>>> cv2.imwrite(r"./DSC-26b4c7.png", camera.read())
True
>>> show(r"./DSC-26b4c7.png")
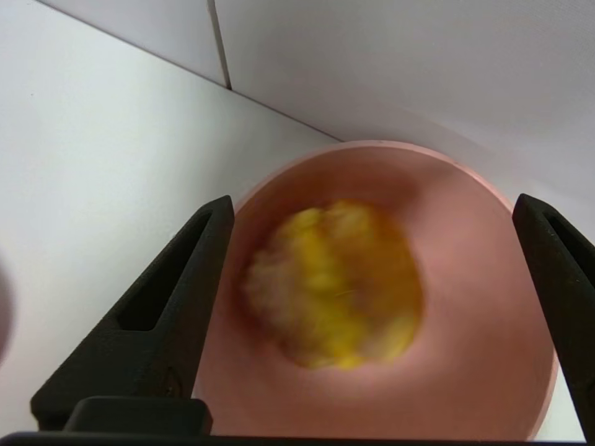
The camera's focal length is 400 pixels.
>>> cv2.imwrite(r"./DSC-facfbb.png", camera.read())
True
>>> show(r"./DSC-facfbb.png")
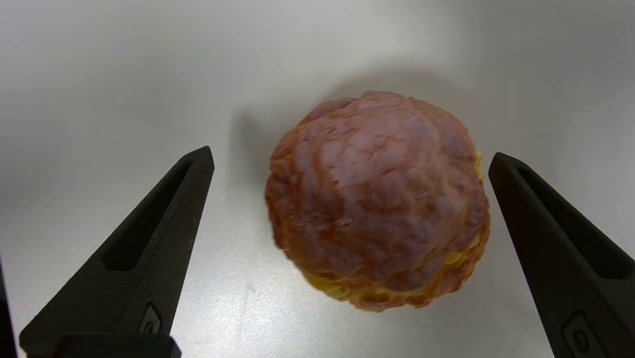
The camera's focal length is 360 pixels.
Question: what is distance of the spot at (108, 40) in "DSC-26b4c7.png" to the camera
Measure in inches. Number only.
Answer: 10.1

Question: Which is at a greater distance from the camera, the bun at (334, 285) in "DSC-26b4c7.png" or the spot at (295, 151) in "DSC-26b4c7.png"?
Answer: spot at (295, 151) in "DSC-26b4c7.png"

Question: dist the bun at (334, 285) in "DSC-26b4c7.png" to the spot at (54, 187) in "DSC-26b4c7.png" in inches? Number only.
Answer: 6.6

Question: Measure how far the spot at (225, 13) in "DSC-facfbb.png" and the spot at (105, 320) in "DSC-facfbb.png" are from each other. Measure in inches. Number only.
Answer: 5.0

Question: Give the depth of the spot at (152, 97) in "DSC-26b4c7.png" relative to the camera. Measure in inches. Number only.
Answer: 9.9

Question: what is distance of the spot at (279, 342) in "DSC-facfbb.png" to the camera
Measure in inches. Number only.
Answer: 6.2

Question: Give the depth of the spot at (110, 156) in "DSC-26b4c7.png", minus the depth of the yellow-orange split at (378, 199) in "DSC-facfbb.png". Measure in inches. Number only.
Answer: 5.9

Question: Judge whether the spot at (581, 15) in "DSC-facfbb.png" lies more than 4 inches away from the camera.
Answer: yes

